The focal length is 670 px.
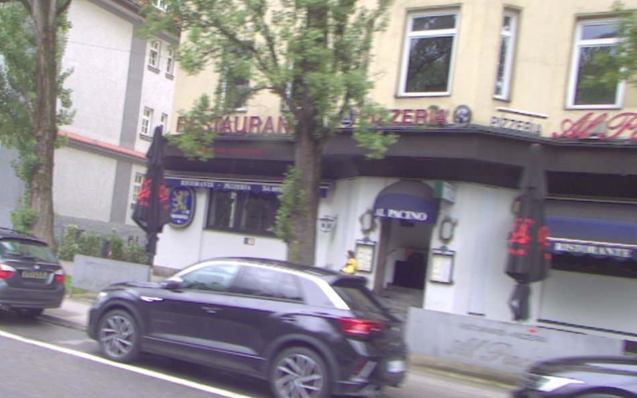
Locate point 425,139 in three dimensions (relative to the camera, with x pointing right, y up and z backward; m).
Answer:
(2.48, 1.32, -16.55)

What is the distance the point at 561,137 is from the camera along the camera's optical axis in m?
17.0

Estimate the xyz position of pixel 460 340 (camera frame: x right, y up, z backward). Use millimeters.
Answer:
(2178, -2137, -10586)

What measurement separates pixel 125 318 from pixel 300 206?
5.60 meters

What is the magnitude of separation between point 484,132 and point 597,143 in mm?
2466

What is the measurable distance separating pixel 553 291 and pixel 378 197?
4.84m

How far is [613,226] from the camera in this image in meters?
15.6

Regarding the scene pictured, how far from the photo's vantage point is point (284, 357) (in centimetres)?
715

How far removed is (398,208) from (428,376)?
287 inches

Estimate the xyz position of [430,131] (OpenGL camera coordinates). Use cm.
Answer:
(256, 150, -1634)

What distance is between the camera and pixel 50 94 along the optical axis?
1667cm

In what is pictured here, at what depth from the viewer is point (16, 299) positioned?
956 cm

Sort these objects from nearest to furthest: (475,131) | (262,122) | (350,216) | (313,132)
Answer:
(313,132)
(475,131)
(350,216)
(262,122)

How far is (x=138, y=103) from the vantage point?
32935 mm

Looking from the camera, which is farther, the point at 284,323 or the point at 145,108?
the point at 145,108

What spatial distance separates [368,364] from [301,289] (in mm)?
1061

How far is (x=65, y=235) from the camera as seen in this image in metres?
25.3

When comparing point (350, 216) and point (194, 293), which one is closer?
point (194, 293)

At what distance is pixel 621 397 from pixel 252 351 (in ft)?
11.7

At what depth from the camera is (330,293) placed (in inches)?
287

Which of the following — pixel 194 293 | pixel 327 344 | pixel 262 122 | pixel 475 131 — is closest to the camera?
pixel 327 344

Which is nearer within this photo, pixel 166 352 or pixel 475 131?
pixel 166 352

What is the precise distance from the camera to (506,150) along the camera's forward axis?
1615 centimetres
